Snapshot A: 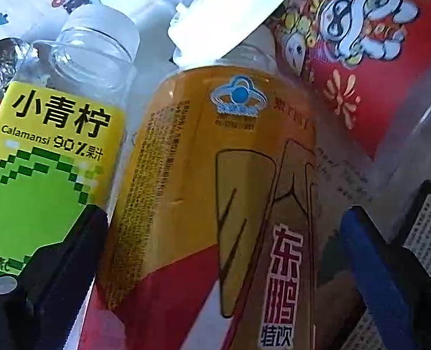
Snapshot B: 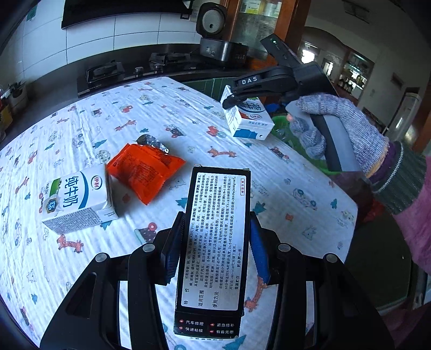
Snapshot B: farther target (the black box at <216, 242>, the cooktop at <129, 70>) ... The cooktop
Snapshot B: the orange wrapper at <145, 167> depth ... 22 cm
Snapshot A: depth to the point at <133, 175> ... 11 cm
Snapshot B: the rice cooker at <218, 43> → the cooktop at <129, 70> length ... 55 cm
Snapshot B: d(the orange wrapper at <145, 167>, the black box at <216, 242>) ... 16 cm
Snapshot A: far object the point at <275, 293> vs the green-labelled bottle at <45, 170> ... The green-labelled bottle at <45, 170>
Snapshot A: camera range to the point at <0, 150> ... 12 cm
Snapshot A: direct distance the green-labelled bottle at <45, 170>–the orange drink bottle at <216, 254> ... 7 cm
